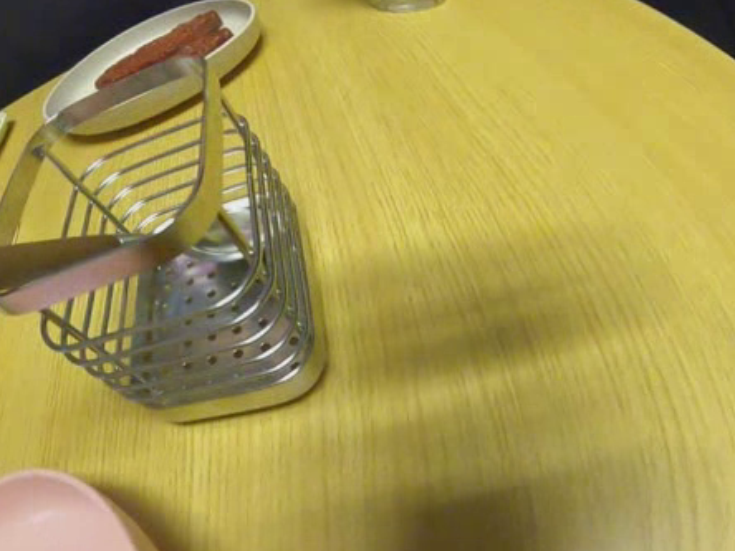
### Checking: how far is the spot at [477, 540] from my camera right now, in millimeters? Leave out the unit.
145

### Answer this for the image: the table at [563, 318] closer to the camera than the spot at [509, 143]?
yes

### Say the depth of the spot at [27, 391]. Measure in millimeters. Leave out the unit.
233

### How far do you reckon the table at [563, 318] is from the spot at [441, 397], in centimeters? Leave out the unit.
5.7

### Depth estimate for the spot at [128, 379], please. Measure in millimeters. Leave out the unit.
174

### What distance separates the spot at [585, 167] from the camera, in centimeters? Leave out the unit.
23.6

